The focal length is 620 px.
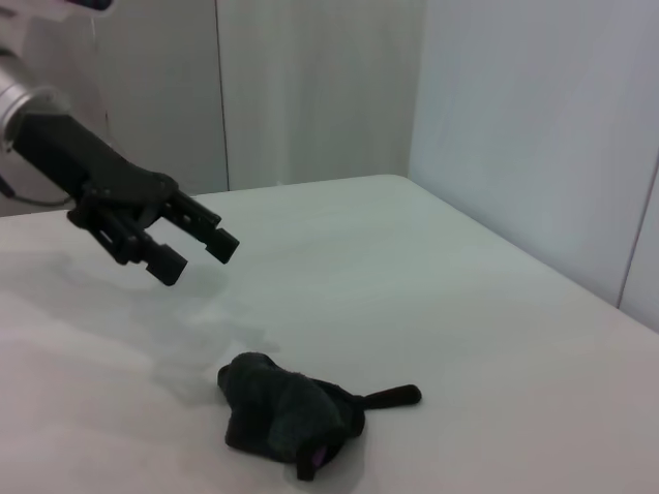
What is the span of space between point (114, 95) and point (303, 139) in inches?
23.81

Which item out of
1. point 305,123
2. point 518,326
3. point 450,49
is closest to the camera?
point 518,326

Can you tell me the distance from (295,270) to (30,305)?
23.1 centimetres

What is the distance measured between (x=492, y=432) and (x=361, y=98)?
881mm

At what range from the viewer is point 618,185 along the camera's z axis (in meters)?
0.56

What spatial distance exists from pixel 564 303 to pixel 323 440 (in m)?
0.32

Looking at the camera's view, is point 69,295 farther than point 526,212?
No

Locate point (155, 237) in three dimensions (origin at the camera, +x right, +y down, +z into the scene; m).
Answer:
(-0.182, -0.010, 0.661)

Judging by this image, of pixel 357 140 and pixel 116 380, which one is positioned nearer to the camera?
pixel 116 380

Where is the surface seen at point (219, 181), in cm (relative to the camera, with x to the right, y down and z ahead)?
(-33.7, -20.2, 193.1)

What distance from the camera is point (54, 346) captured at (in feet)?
1.57

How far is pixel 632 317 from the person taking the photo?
56.5cm

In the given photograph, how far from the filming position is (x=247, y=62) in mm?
1663

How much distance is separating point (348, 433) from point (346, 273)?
23.6 cm

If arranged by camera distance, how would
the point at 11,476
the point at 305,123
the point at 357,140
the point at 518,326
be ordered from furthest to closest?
the point at 305,123, the point at 357,140, the point at 518,326, the point at 11,476

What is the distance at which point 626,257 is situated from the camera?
56.4 cm

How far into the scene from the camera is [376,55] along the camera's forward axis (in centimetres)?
112.8

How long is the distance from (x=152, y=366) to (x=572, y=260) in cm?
41.2

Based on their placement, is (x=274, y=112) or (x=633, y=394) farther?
(x=274, y=112)

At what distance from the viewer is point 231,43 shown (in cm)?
174.8

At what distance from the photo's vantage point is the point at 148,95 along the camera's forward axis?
68.51 inches

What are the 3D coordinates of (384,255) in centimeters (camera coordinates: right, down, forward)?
(5.7, 0.9, 64.8)

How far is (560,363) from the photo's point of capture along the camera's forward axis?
1.610 ft
